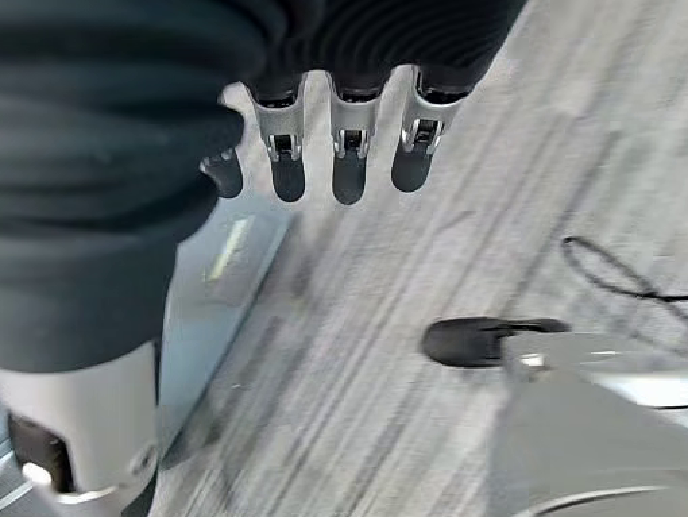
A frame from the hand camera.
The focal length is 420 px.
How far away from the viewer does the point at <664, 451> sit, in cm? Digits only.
13.0
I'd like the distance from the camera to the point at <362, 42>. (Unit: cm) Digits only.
8.3
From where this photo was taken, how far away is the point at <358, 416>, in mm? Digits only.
609
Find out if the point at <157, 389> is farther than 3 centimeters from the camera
yes
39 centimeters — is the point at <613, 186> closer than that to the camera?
no
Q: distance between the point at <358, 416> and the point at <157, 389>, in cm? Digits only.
57.9
